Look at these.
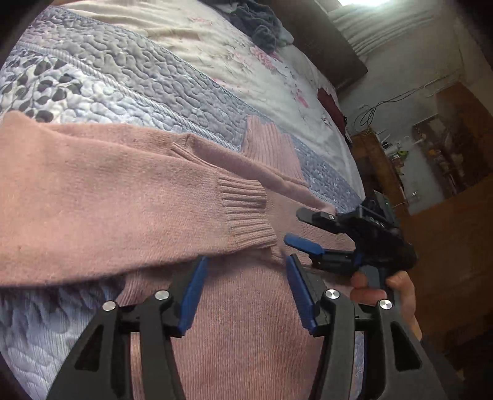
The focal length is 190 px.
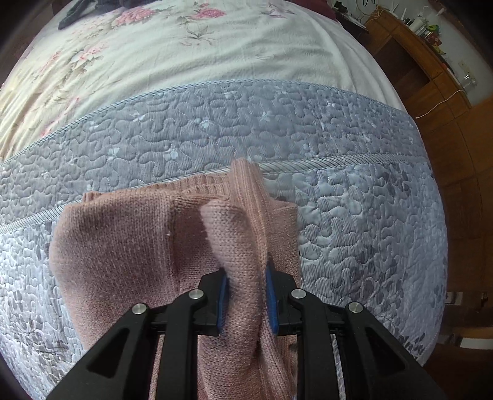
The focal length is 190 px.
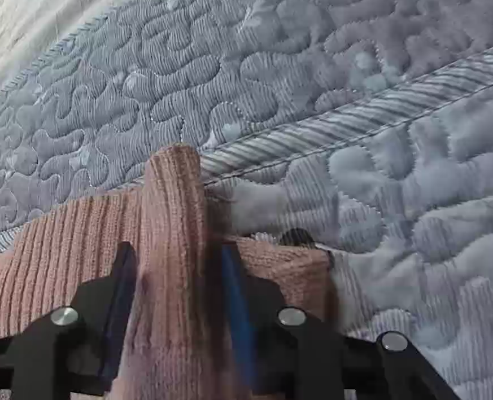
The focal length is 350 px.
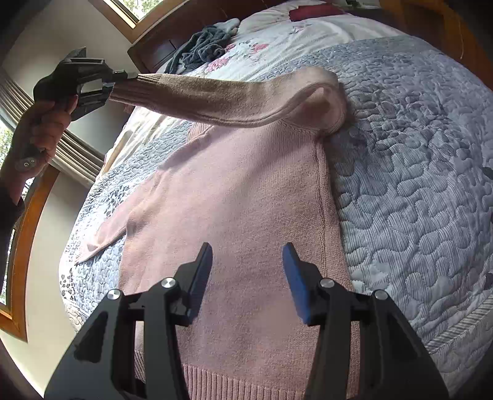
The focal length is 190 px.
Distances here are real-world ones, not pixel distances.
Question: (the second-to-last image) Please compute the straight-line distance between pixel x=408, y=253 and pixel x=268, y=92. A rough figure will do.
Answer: 0.09 m

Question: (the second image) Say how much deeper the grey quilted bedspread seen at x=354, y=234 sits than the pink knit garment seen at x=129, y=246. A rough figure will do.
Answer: 0.10 m

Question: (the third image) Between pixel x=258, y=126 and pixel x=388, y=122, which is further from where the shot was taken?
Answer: pixel x=258, y=126

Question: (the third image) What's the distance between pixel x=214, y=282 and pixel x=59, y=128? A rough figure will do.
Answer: 0.18 m

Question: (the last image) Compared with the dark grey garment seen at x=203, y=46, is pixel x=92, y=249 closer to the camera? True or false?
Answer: true

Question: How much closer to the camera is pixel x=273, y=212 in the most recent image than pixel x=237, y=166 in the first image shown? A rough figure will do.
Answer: 0.04 m

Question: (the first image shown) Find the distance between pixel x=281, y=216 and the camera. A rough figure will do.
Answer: 0.29 m

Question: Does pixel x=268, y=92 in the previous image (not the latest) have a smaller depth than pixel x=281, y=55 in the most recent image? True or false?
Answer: true

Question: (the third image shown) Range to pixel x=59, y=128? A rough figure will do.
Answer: 0.21 m

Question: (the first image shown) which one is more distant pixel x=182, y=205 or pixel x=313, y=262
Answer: pixel x=313, y=262

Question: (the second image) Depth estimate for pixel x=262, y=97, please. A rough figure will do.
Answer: 0.24 m

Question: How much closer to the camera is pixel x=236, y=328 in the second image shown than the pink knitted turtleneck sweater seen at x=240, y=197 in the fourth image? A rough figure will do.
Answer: 0.16 m

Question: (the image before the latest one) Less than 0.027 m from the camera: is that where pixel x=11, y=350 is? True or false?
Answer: false

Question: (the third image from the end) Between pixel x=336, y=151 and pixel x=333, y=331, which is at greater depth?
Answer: pixel x=336, y=151

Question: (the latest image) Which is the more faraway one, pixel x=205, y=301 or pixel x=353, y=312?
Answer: pixel x=205, y=301

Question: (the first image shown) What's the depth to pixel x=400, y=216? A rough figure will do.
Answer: 1.31 m

